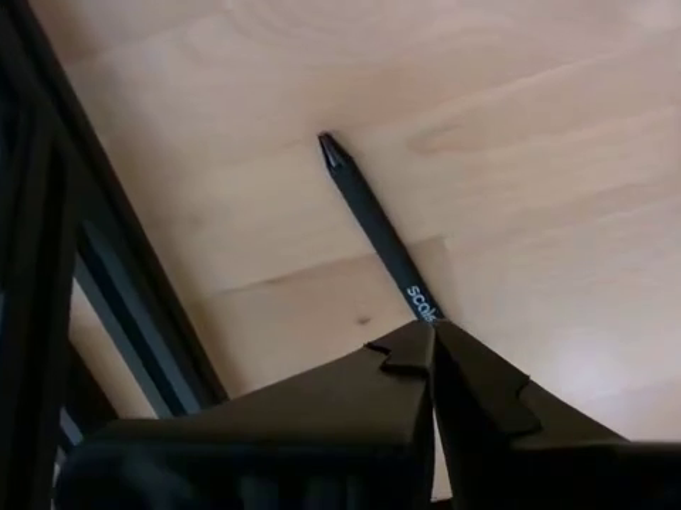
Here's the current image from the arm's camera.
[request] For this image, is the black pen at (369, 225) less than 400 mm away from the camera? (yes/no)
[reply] Yes.
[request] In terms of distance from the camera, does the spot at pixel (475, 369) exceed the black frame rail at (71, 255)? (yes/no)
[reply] No.
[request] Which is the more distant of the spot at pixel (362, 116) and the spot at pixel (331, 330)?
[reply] The spot at pixel (331, 330).
